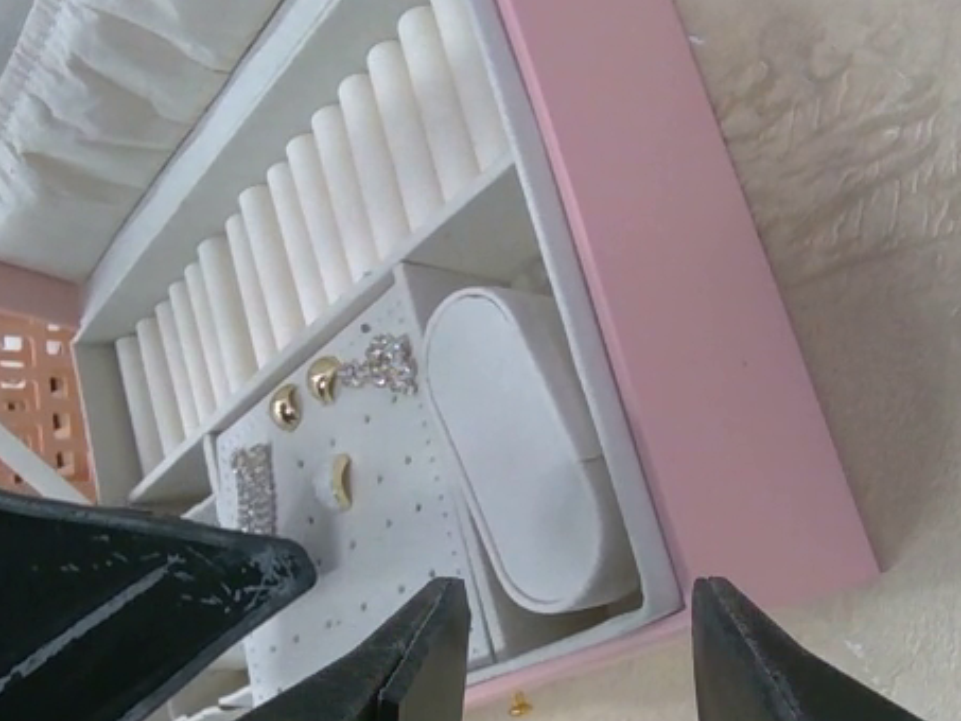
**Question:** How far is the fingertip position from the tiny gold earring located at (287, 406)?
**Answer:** 13.8 cm.

